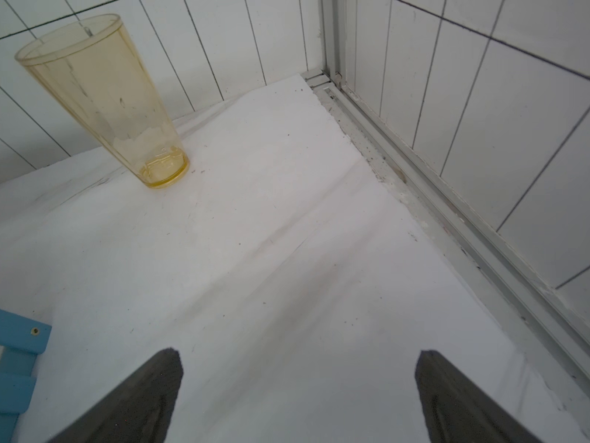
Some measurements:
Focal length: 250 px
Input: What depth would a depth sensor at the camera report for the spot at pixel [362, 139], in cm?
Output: 29.4cm.
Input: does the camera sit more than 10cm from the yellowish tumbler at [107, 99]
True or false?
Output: True.
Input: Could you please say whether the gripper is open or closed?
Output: It is open.
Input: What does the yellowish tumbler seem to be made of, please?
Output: It seems to be made of clear, yellow-tinted plastic or glass.
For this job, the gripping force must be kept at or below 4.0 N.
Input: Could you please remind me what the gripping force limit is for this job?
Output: The gripping force limit is 4.0 N.
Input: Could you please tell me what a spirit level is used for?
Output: A spirit level is used to check whether a surface is perfectly horizontal or vertical.
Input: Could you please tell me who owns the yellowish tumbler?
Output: Sorry, the photo can't tell.
